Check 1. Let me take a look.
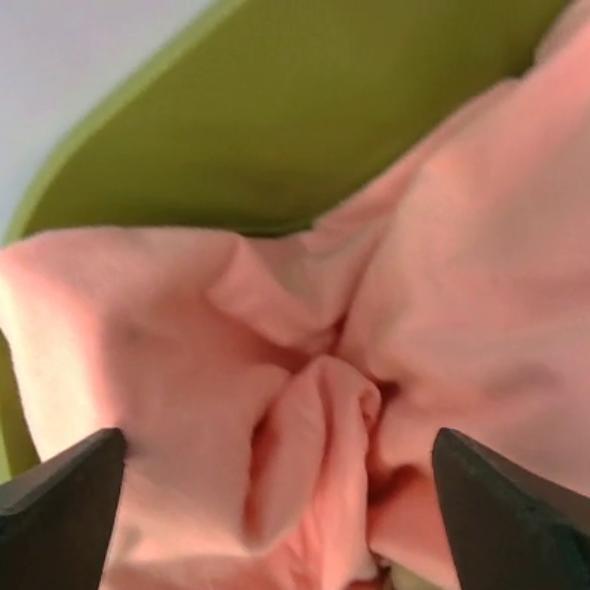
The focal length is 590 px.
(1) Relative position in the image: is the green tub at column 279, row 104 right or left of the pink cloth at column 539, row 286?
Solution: left
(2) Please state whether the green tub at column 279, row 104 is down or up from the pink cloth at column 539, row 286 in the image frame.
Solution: up
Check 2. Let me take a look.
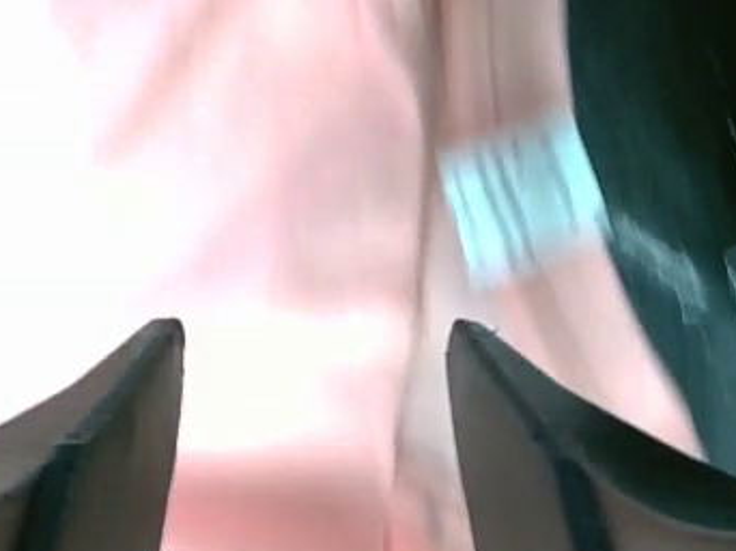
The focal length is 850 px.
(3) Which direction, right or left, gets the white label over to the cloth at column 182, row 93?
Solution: left
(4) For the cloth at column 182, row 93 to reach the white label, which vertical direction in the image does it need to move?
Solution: down
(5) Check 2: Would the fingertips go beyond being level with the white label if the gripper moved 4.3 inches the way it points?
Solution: Yes
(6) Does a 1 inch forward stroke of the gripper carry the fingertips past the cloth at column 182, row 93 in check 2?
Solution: No
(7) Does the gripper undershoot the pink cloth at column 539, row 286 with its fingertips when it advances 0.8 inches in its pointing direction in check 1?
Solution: Yes
